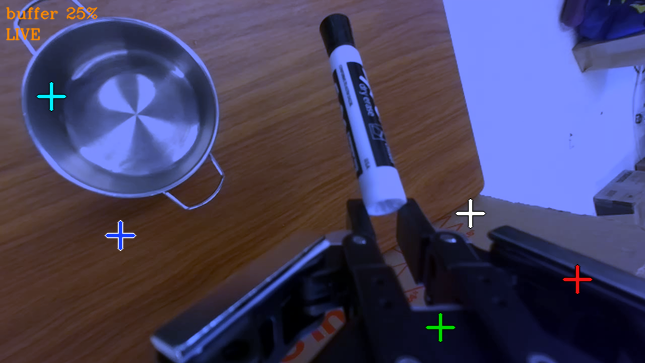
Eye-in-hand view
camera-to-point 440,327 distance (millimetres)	89
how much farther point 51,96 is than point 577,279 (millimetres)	112
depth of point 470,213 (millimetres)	387
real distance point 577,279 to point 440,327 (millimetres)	48
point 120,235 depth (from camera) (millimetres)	267
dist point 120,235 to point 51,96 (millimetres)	103
